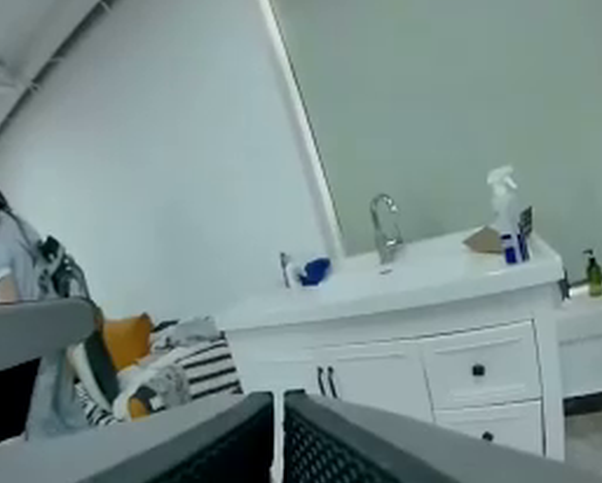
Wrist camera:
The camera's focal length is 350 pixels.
[request] Pixel column 497, row 186 and pixel column 289, row 284: which is further from the camera?
[reply] Pixel column 289, row 284.
[request] Pixel column 186, row 118 from pixel column 448, row 83, distance?
[reply] About 126.0cm.
[request] Give a pixel on a cabinet, and its distance along the optical axis in cm.
[reply] column 422, row 352, 89.1cm
